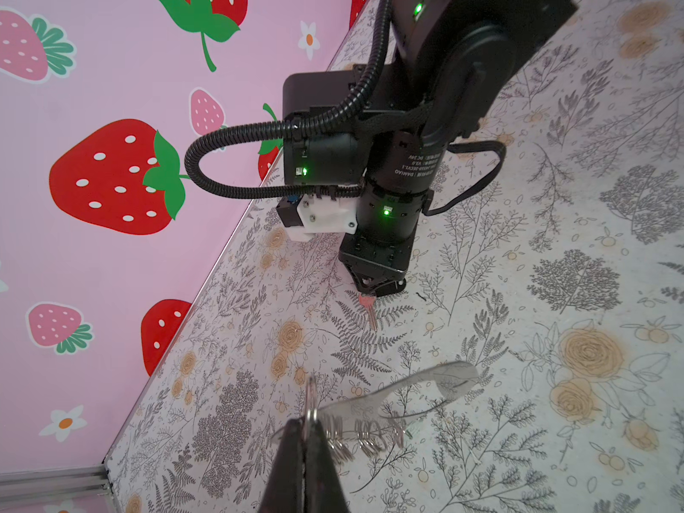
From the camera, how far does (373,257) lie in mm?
276

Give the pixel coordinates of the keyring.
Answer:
(367, 438)

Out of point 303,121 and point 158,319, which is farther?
point 158,319

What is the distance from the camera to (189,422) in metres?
0.419

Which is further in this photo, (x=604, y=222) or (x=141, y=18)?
(x=141, y=18)

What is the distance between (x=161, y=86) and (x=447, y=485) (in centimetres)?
61.2

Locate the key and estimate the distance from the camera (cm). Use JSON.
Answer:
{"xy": [370, 311], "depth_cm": 36.6}

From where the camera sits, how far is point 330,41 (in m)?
0.669

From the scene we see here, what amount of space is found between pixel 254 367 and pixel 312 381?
0.113m

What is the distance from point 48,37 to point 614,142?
0.657 metres

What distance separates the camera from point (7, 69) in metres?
0.304

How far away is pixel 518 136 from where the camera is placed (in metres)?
0.381

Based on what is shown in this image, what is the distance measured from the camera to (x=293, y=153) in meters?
0.201

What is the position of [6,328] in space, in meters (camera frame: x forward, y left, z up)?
(0.346, 0.482, -0.095)

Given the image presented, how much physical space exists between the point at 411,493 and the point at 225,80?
2.050 feet

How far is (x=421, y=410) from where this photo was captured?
0.299m

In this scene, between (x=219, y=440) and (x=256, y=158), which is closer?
(x=219, y=440)

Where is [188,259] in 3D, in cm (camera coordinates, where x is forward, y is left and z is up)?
(53.4, 30.8, -0.6)

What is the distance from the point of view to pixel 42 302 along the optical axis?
1.224ft
